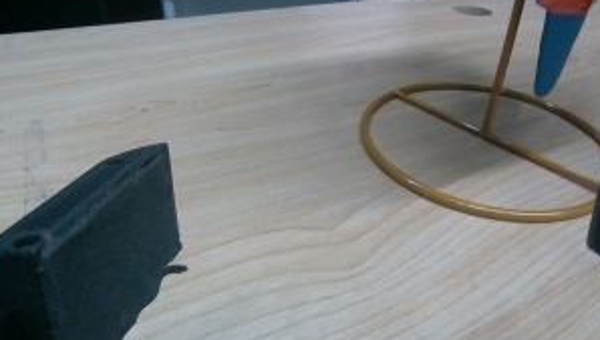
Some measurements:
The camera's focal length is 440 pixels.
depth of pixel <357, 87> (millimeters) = 334
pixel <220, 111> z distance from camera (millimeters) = 300
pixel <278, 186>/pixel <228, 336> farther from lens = pixel <278, 186>
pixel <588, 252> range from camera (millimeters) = 189
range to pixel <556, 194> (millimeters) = 222
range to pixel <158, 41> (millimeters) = 411
